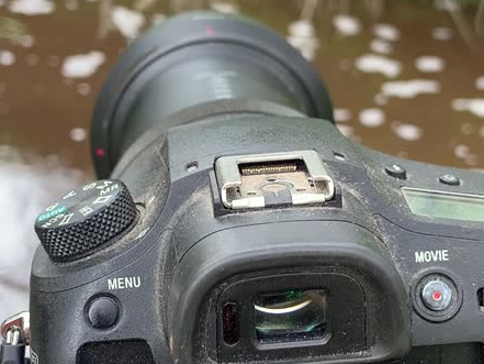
Euclidean the lens barrel at pixel (201, 80)–the command dial at pixel (86, 220) (millimeters): 104
the lens barrel at pixel (201, 80) distance from lens (millimeters): 438
the command dial at pixel (86, 220) longest visible dimension (millimeters): 23
